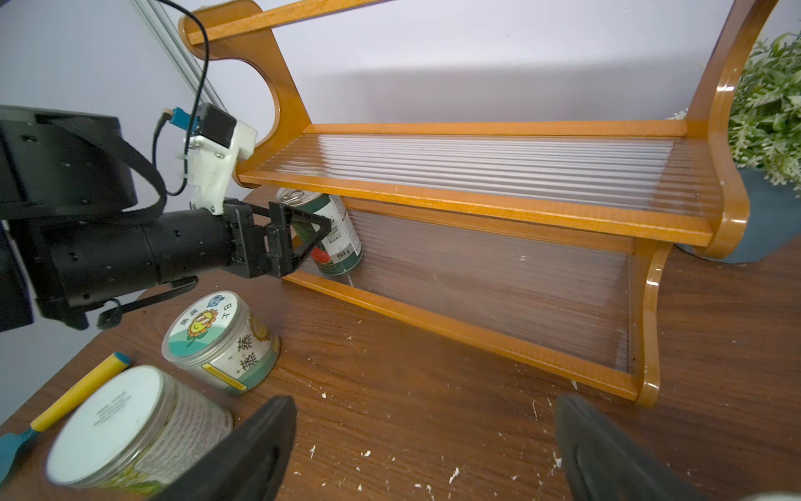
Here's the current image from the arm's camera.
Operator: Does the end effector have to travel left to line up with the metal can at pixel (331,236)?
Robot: yep
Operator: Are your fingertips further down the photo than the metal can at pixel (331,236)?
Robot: yep
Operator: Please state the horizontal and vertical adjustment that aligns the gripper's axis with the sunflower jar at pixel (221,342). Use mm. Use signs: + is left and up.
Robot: [202, -121]
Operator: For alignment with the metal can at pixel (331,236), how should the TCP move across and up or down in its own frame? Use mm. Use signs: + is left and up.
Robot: [110, -60]
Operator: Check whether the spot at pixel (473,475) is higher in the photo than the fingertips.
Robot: nope
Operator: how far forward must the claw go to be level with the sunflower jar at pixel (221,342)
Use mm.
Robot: 157
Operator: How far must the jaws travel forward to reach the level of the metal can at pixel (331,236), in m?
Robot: 0.279
